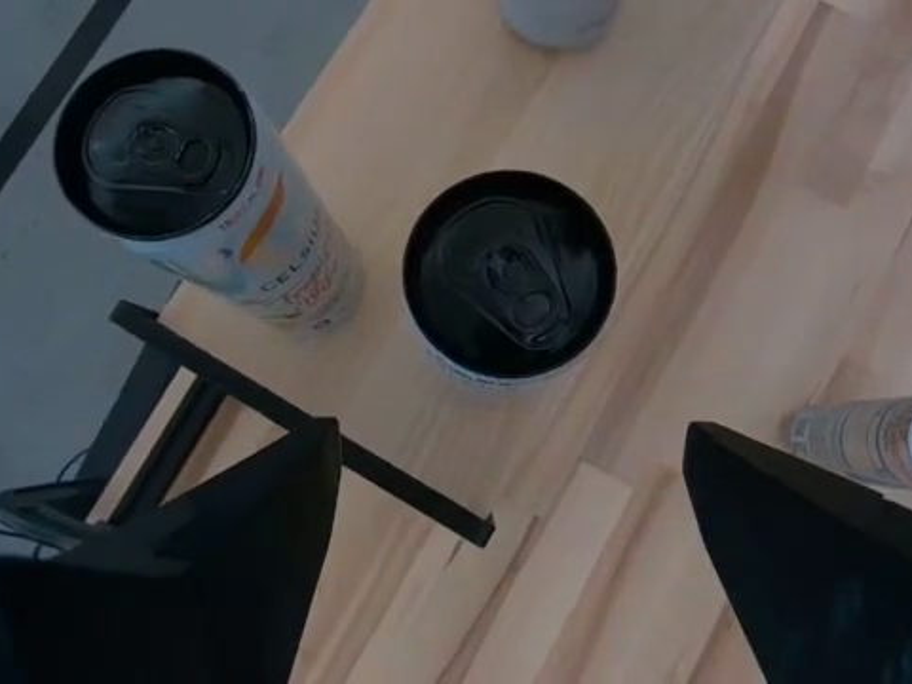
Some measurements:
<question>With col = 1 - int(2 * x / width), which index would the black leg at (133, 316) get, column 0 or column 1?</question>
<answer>Column 1.</answer>
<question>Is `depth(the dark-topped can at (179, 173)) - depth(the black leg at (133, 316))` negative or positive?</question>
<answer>Negative.</answer>
